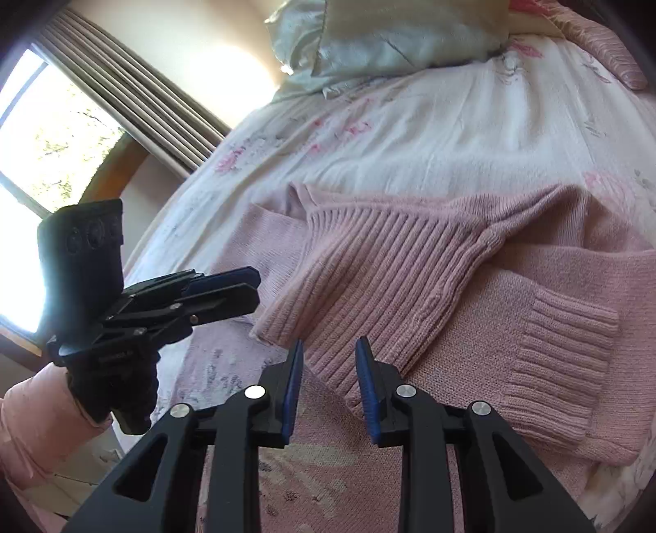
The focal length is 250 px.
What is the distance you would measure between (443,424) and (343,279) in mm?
138

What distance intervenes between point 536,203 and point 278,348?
0.817 ft

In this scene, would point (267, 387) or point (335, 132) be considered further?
point (335, 132)

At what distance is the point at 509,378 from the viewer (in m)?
0.115

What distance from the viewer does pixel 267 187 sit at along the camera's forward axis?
15.05 inches

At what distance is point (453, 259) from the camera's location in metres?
0.155

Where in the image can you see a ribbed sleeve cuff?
(562, 361)

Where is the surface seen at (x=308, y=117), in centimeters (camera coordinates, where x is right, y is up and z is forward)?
(-4.8, 38.2, 50.4)

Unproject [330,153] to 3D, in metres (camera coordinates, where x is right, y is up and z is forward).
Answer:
(0.003, 0.185, 0.339)

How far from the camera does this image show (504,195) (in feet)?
0.479

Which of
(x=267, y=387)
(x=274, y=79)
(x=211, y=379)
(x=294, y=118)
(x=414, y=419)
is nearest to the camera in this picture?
(x=414, y=419)

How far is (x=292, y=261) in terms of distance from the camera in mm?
269

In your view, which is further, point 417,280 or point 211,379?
point 211,379

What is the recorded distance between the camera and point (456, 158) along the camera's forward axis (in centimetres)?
20.3

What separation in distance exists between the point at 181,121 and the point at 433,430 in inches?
55.75

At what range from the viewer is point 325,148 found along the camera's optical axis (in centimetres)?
35.2

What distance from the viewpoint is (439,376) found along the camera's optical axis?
14.2cm

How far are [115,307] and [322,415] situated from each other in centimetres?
18.0
